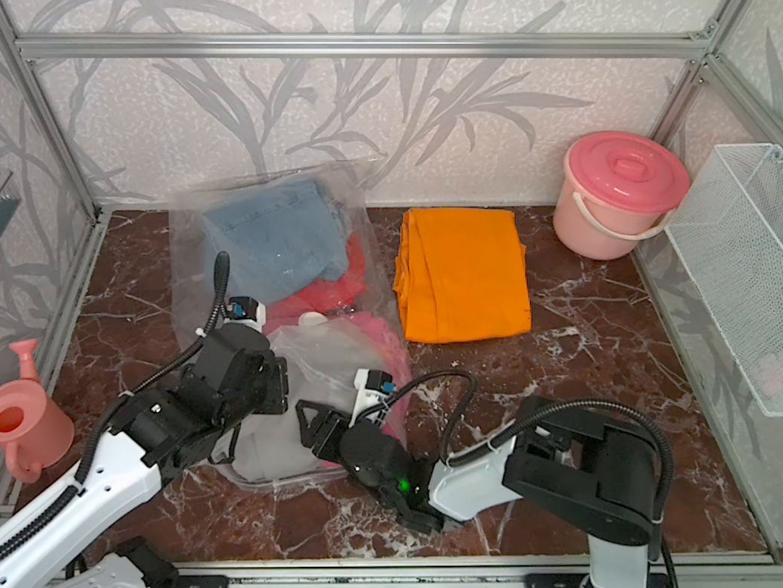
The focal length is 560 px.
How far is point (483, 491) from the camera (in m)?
0.586
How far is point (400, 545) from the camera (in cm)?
80.2
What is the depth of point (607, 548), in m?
0.564
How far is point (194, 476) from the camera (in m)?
0.866
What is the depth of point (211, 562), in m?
0.795
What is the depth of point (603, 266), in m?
1.140
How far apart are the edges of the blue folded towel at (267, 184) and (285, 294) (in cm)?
24.3
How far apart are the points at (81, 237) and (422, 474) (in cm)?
92.1
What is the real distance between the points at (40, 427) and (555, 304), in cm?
90.3
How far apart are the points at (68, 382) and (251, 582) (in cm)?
45.9
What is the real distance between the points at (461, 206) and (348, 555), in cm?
75.7
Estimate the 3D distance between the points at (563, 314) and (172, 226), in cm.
80.5
